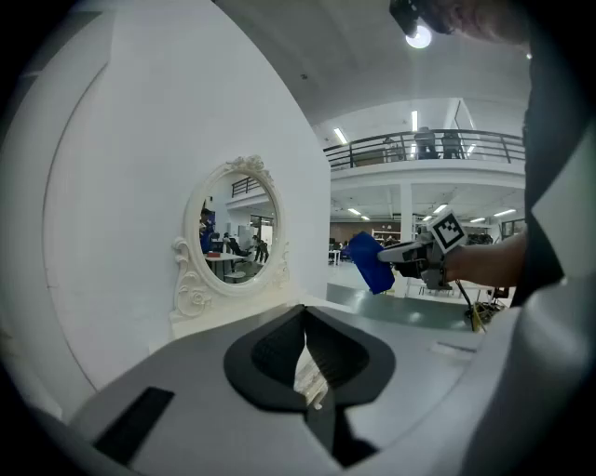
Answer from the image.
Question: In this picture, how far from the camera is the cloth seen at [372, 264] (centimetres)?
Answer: 31.7 cm

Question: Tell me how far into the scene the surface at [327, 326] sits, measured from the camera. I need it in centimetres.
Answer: 7.8 cm

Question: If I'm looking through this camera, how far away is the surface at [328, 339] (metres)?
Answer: 0.076 m

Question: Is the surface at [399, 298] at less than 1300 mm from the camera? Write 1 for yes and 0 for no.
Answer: 0

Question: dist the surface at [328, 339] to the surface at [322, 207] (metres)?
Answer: 1.364 m

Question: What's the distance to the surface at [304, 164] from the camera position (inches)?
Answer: 42.1 in

